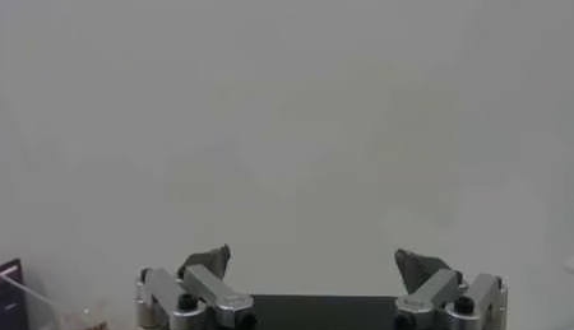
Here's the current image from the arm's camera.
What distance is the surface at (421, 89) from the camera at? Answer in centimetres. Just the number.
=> 64.7
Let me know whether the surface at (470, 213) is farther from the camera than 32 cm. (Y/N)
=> Y
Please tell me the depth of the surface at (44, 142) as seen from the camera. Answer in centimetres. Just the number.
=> 74.7
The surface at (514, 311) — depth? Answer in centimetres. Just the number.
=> 61.7
